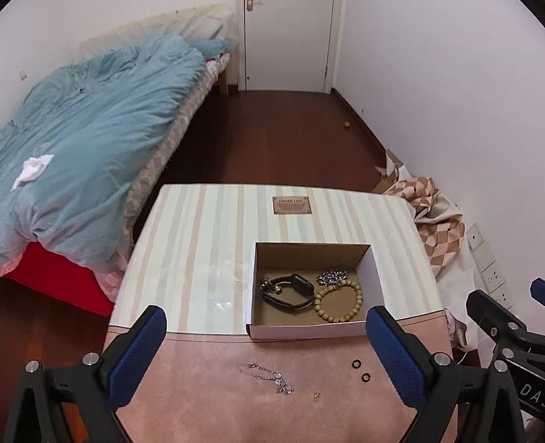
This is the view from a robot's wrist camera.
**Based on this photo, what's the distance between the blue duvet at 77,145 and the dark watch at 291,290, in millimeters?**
My estimate is 517 mm.

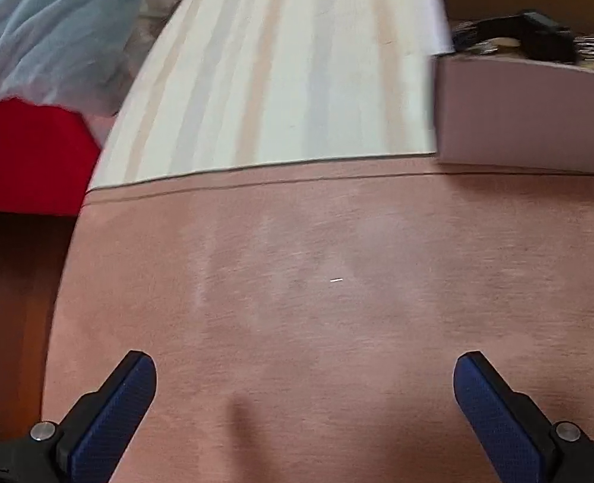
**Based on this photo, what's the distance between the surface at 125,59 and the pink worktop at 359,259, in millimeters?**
My estimate is 321 mm.

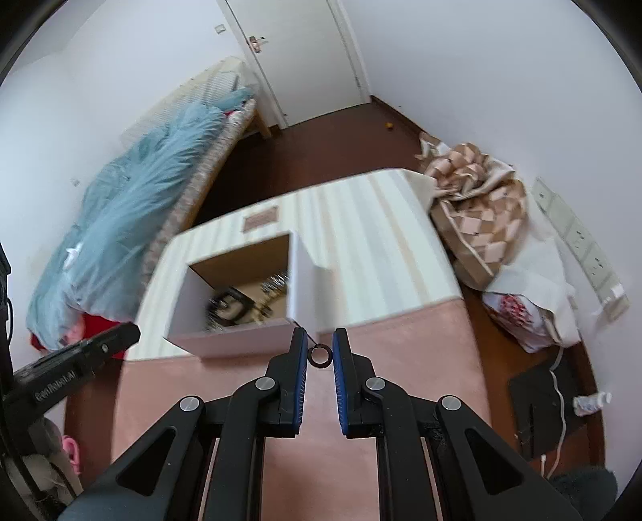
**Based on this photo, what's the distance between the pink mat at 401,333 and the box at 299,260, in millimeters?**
My estimate is 135 mm.

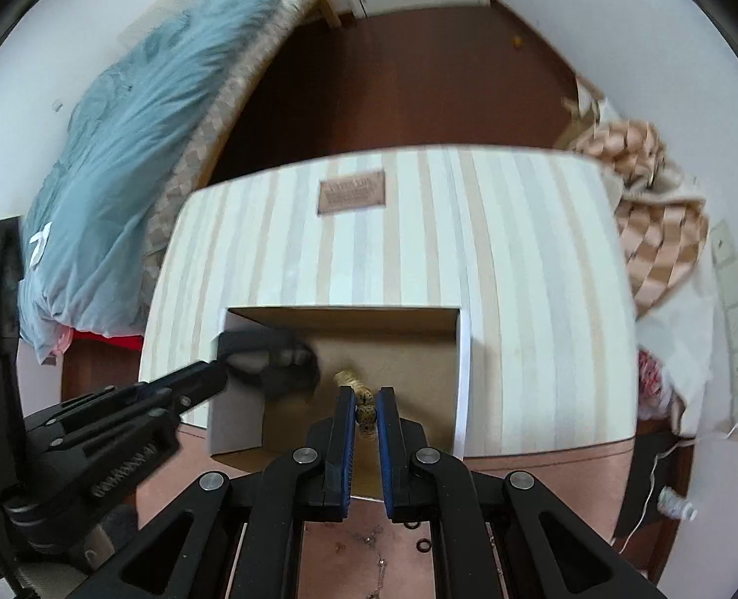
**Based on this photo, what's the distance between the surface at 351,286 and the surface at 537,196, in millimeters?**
My estimate is 202 mm.

